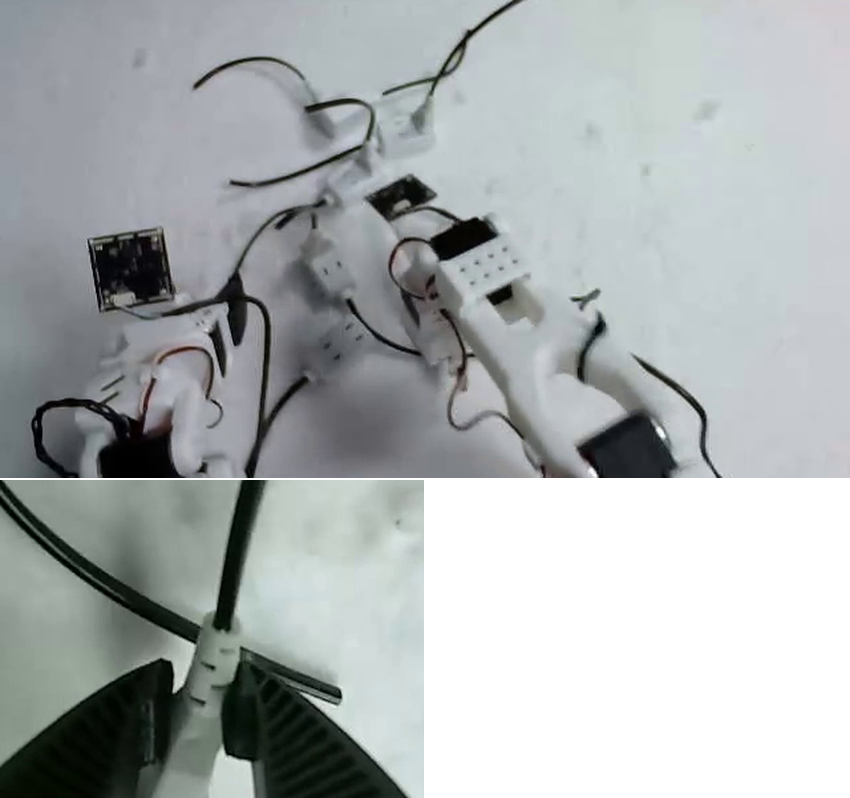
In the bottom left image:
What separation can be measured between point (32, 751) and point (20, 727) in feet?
0.19

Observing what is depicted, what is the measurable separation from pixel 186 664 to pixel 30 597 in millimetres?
37

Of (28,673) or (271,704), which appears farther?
(28,673)

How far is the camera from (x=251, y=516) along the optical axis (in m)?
0.10

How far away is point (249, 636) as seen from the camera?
14.1 cm

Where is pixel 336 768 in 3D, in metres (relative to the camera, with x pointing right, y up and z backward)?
(0.019, -0.020, -0.101)

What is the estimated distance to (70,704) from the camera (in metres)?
0.15

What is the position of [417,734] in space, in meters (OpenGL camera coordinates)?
(0.048, -0.022, -0.155)

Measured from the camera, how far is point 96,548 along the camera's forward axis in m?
0.13

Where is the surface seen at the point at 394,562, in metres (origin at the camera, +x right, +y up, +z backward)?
(0.037, 0.016, -0.130)

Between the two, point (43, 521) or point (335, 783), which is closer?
point (335, 783)

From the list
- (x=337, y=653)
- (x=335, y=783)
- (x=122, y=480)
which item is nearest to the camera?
(x=335, y=783)

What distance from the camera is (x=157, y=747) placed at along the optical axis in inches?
4.92

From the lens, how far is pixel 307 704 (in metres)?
0.12

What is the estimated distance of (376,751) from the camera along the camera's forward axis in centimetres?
15.9

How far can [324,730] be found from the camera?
0.359 feet

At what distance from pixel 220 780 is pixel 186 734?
4.1 cm

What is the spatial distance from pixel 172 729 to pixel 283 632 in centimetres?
3.2

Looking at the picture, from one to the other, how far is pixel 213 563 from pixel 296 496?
0.071 feet

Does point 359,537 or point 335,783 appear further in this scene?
point 359,537

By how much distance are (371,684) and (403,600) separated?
2.3 cm

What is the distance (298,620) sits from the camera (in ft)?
0.45

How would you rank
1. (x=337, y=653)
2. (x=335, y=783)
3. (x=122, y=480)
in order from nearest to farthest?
(x=335, y=783), (x=122, y=480), (x=337, y=653)
